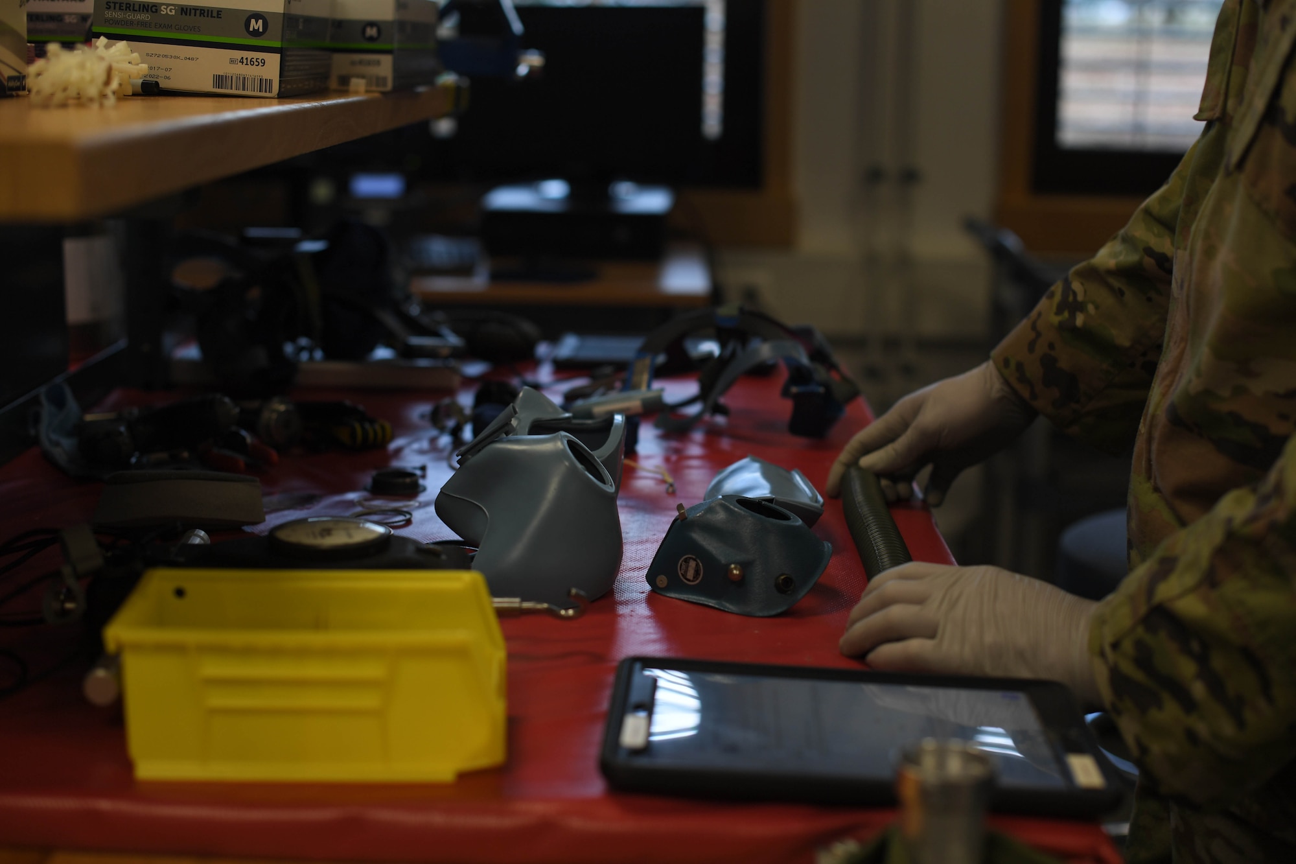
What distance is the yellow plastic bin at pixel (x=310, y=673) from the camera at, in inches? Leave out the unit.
33.9
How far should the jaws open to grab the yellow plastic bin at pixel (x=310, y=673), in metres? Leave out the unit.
0.101
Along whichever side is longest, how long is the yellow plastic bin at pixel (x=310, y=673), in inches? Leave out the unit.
7.4
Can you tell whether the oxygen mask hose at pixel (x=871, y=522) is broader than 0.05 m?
No.
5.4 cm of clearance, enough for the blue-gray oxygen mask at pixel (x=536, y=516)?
No.
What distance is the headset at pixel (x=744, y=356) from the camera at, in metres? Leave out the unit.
1.424
